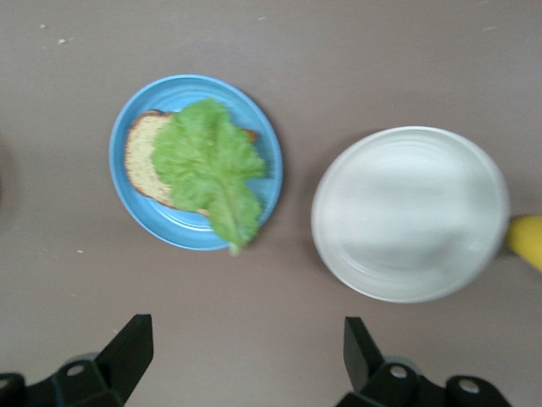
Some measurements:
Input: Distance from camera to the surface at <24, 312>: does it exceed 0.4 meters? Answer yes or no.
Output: yes
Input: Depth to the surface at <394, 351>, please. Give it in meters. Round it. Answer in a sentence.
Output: The surface at <394, 351> is at a depth of 0.42 meters.
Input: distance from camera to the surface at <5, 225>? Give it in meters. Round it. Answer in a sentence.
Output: The range from the camera to the surface at <5, 225> is 0.46 meters.
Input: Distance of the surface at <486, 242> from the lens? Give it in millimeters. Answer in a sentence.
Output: In camera coordinates, the surface at <486, 242> has a depth of 354 millimeters.
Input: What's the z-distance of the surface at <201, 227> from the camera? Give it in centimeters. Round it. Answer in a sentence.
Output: The surface at <201, 227> is at a depth of 40 centimeters.
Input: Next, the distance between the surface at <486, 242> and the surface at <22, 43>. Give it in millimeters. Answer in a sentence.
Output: Going straight from the surface at <486, 242> to the surface at <22, 43> covers 580 millimeters.
